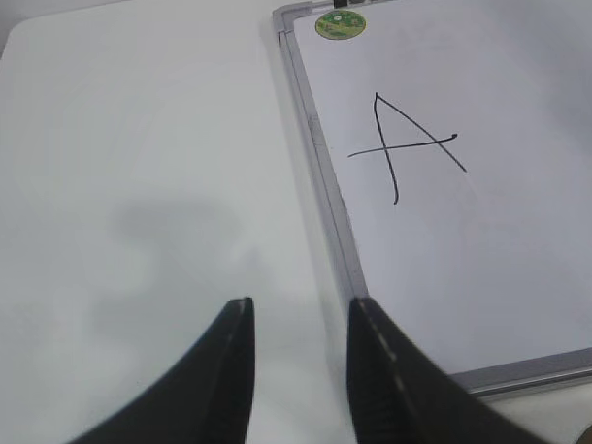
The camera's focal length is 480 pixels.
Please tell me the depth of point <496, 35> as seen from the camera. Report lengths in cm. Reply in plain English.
Point <496, 35> lies at roughly 53.8cm from the camera.
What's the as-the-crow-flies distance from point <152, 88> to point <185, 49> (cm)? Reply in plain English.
From point <152, 88> to point <185, 49> it is 7.7cm.
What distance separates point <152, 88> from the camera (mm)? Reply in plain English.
Point <152, 88> is at a depth of 537mm.
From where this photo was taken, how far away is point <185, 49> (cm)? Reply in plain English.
The distance between the lens and point <185, 49> is 57.7cm.
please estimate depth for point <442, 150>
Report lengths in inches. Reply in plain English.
Relative to the camera, point <442, 150> sits at a depth of 17.4in.
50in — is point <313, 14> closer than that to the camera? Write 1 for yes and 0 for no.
1
